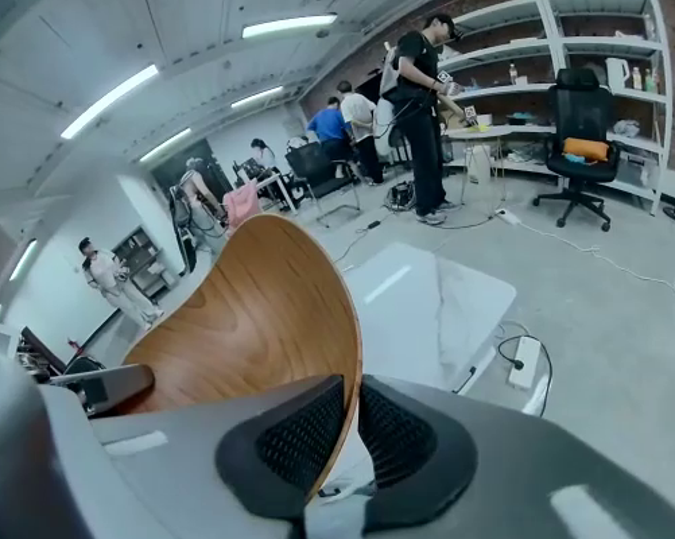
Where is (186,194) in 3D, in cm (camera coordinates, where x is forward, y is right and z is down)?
(166.1, -144.1, -71.1)

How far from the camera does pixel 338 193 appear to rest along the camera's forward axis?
3474 mm

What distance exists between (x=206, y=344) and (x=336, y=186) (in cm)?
219.0

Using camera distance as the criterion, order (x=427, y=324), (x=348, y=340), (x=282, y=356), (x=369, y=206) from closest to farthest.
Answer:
(x=348, y=340), (x=282, y=356), (x=427, y=324), (x=369, y=206)

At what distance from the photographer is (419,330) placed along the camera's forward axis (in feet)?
1.534

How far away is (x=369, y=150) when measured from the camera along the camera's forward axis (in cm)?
271.5

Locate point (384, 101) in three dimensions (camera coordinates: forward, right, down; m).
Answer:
(1.226, 0.324, -1.231)

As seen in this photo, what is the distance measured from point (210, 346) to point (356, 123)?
3039 mm

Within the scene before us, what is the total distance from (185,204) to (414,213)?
217.1 cm

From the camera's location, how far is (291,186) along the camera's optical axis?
11.751 feet

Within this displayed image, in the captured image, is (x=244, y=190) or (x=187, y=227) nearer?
(x=187, y=227)

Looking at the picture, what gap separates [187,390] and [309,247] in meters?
0.204

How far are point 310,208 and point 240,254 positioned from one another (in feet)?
11.103

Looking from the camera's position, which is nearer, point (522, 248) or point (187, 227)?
point (522, 248)

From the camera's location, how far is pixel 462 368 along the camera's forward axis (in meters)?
0.357

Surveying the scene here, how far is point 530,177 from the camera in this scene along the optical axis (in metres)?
1.629

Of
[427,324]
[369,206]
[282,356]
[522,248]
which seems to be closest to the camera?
[282,356]

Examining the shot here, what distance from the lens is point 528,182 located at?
1.552 metres

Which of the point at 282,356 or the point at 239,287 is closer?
the point at 282,356

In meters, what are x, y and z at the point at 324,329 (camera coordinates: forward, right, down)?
(0.160, -0.011, 0.048)

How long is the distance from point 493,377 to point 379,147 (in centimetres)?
159.3

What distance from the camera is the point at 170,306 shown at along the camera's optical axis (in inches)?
102.24

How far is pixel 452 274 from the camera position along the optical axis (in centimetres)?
56.1
